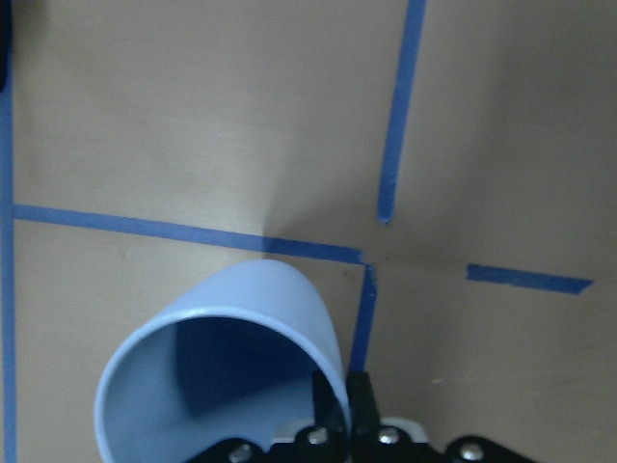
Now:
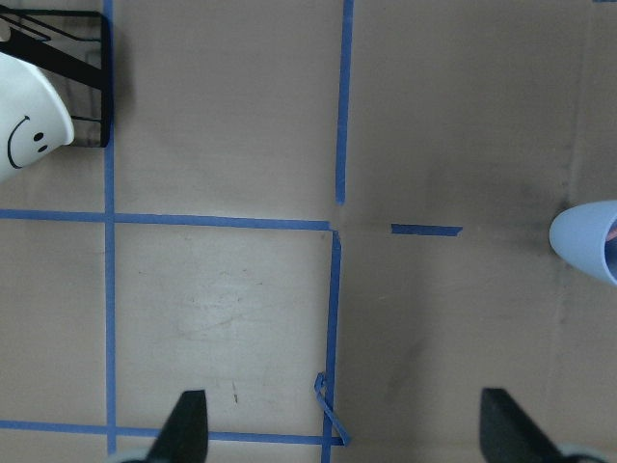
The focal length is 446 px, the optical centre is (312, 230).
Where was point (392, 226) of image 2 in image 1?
[470, 267]
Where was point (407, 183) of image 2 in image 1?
[504, 198]
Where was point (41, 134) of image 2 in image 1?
out of view
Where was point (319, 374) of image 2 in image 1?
out of view
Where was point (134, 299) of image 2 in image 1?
[42, 340]
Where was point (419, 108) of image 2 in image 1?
[546, 64]
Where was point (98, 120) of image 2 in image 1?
out of view
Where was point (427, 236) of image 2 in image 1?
[527, 291]
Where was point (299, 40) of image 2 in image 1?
out of view
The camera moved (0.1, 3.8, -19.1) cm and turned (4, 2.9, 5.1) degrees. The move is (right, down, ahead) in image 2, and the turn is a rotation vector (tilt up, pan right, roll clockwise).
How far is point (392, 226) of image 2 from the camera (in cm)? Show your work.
Match in image 1: (470, 267)
Lens distortion: small
Corrected for the turn = (470, 267) rotated by (-4, -2.9, -5.1) degrees = (450, 285)
Parallax in y = 285 - 226 = 59 px
Pixels from centre = 285 - 230 = 55 px
Depth = (focal length * move down - pixels from centre * move ahead) / parallax = (446 * 3.8 - 55 * (-19.1)) / 59 = (1694.8 - (-1050.5)) / 59 = 2745.3 / 59 = 46.5 cm
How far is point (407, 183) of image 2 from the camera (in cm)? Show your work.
Match in image 1: (504, 198)
Lens distortion: small
Corrected for the turn = (504, 198) rotated by (-4, -2.9, -5.1) degrees = (475, 214)
Parallax in x = 475 - 407 = 68 px
Pixels from centre = 475 - 312 = 163 px
Depth = (focal length * move right - pixels from centre * move ahead) / parallax = (446 * 0.1 - 163 * (-19.1)) / 68 = (44.6 - (-3113.3)) / 68 = 3157.9 / 68 = 46.4 cm
